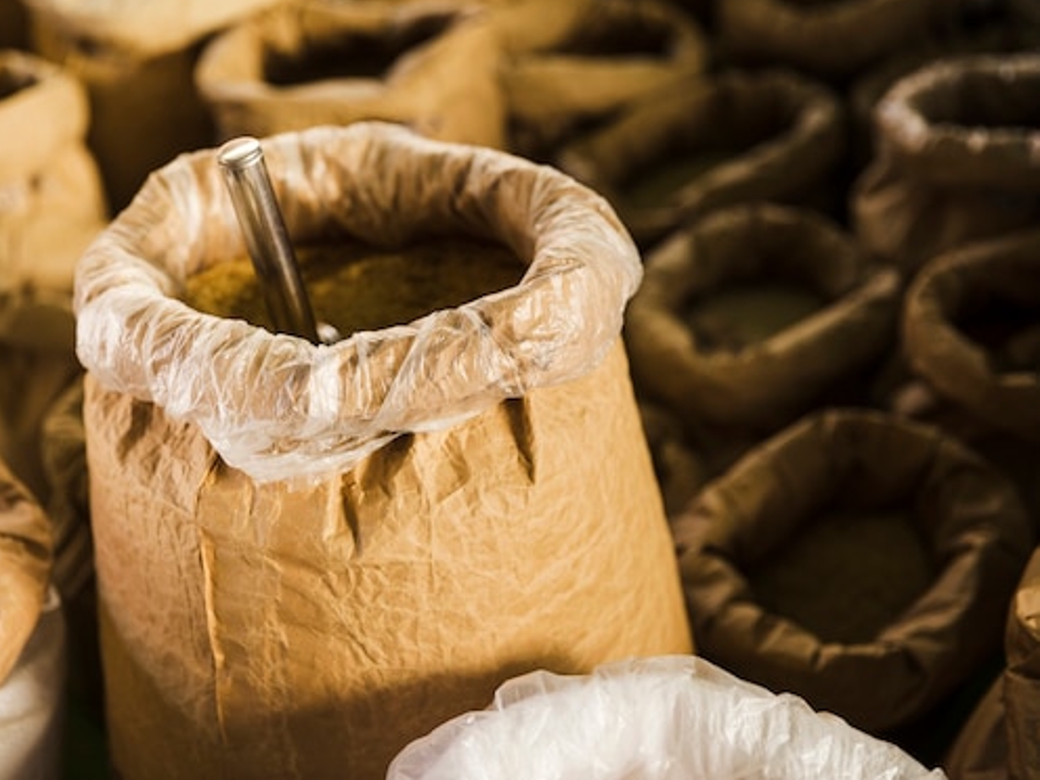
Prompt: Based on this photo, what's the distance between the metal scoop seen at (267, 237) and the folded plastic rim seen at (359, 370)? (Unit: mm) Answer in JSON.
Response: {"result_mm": 134}

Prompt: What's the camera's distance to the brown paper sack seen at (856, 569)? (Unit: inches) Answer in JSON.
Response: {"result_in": 72.3}

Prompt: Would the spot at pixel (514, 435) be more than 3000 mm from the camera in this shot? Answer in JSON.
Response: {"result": false}

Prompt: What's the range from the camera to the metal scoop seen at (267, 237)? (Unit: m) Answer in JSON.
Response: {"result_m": 1.423}

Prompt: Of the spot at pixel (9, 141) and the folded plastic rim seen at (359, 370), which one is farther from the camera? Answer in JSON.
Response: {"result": "spot at pixel (9, 141)"}

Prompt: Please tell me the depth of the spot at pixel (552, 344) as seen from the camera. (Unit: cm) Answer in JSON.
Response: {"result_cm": 135.0}

